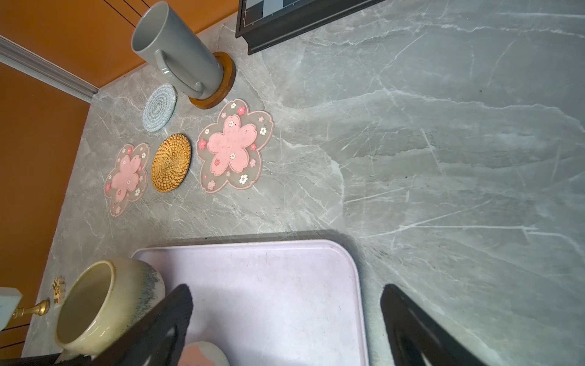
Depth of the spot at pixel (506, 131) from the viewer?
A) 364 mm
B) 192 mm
B) 192 mm
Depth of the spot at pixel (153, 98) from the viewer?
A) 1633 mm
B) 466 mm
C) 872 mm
B) 466 mm
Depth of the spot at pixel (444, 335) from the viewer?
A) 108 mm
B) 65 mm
B) 65 mm
